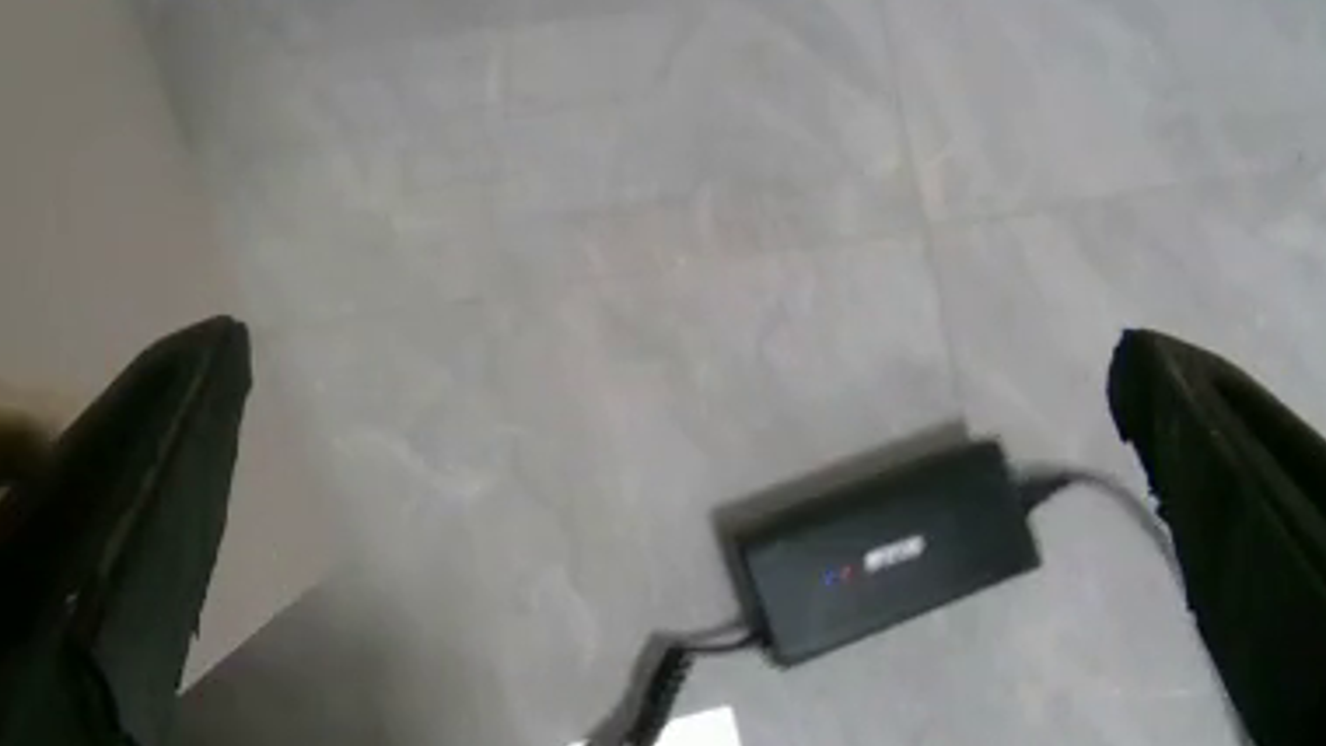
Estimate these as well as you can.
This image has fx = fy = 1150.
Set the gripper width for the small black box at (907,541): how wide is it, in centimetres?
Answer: 9.7 cm.
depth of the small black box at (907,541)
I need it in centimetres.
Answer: 76.4 cm.
